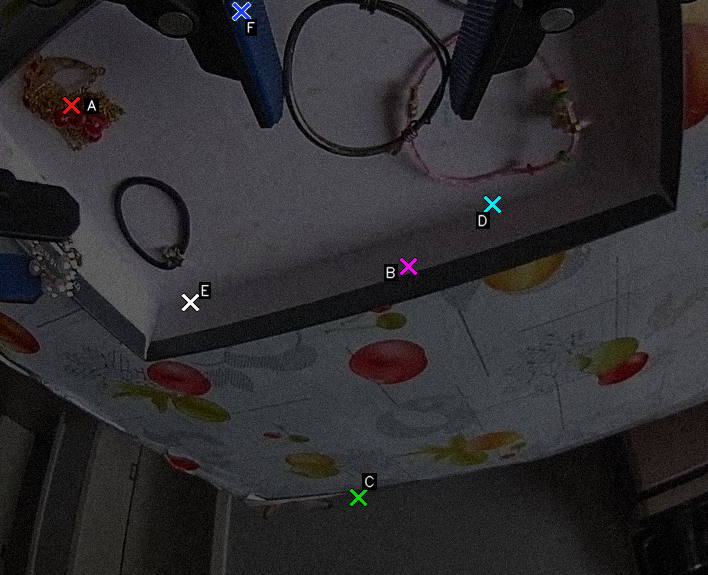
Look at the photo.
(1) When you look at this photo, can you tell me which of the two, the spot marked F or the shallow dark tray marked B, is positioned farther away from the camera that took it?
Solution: The shallow dark tray marked B
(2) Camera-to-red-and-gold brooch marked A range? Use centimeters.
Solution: 16.0 centimeters
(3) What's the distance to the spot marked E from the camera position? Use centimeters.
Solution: 26.5 centimeters
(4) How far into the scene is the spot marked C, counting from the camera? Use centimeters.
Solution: 140.3 centimeters
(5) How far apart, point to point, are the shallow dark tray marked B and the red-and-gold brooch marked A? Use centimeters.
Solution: 17.1 centimeters
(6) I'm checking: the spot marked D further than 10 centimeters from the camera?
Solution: Yes
